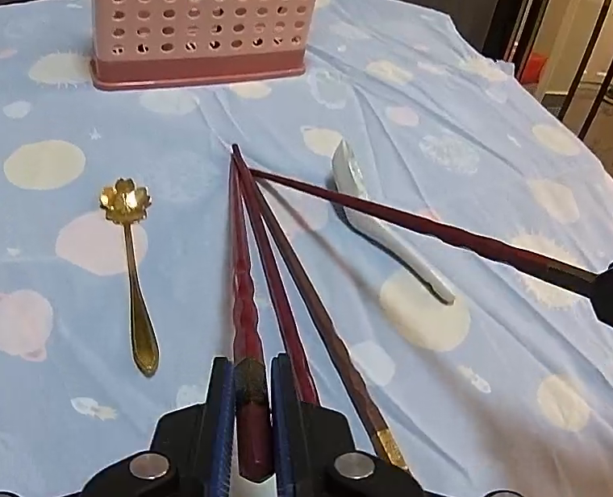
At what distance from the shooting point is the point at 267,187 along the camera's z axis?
0.987 ft

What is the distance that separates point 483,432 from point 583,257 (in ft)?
0.585

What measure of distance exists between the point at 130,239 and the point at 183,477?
0.627ft

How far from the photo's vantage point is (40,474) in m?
0.157

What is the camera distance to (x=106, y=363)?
0.649 feet

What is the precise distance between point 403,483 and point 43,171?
27.9 centimetres

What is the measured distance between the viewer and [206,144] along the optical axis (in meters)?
0.320

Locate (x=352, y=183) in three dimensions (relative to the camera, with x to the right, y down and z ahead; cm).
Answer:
(2.8, -3.9, 29.5)

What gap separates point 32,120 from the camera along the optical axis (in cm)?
30.7

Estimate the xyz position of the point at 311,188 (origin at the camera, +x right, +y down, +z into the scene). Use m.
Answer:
(0.003, -0.035, 0.291)

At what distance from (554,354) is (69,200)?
0.289 m

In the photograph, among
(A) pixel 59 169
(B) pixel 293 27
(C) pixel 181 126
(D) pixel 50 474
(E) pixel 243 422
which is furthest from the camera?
(B) pixel 293 27

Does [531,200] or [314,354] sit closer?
[314,354]

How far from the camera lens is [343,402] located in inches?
8.23

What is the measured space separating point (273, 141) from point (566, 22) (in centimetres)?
227.3

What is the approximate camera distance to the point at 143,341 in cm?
20.8

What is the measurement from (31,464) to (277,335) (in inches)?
4.82

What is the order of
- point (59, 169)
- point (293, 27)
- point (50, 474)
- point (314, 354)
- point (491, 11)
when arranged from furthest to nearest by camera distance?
point (491, 11) > point (293, 27) > point (59, 169) > point (314, 354) > point (50, 474)

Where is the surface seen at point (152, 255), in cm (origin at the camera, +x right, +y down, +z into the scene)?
(-7.8, 0.4, 24.5)

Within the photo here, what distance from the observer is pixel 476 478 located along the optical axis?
0.633 ft

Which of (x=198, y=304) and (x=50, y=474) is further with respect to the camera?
(x=198, y=304)

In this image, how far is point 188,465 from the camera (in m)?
0.081

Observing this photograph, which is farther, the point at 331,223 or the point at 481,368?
the point at 331,223
